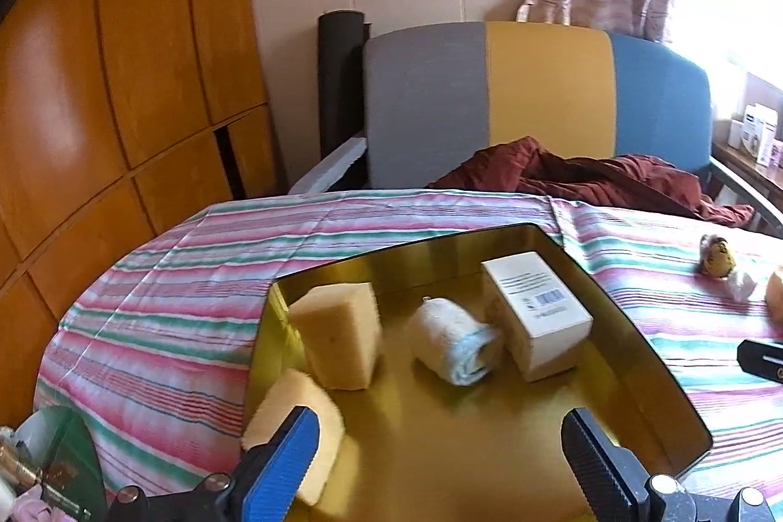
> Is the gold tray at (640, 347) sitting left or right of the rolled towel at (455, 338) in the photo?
Right.
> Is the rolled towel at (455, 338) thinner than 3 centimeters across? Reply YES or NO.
NO.
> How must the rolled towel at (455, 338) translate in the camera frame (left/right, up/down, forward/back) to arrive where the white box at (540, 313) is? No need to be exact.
Right: 6 centimeters, up: 2 centimeters, back: 0 centimeters.
